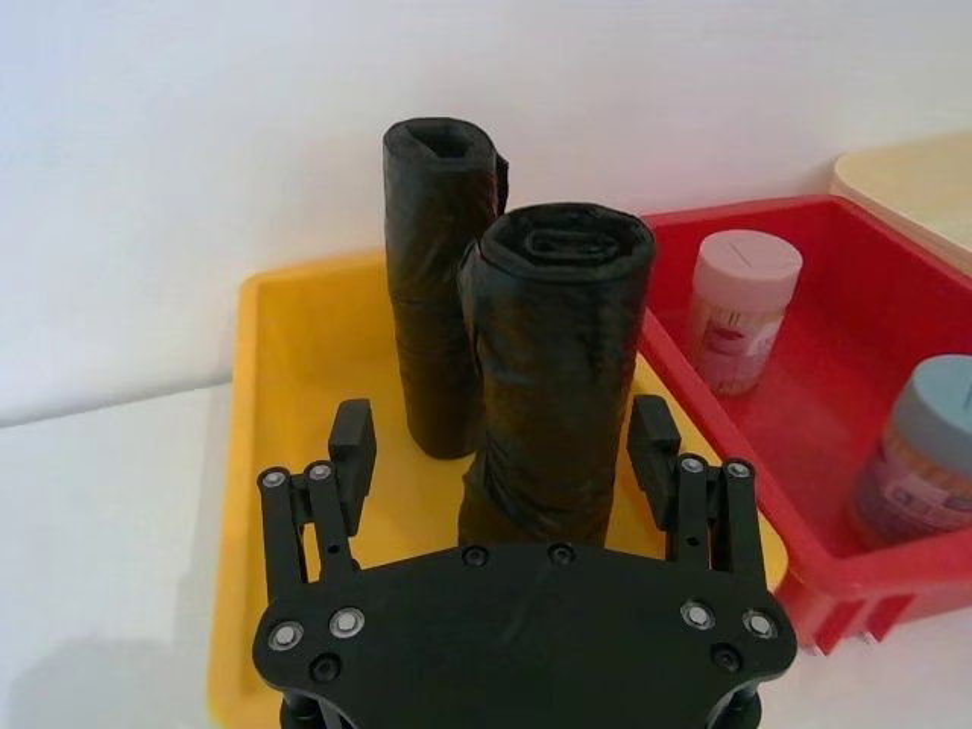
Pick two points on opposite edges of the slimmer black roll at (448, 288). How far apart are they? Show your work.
Actual size ≈ 16.6 cm
Edges: (444, 119), (453, 458)
Apparent size = √((453 - 444)² + (458 - 119)²) = 339 px
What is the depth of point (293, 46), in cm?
26.8
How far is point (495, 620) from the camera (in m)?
0.11
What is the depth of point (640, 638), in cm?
10.5
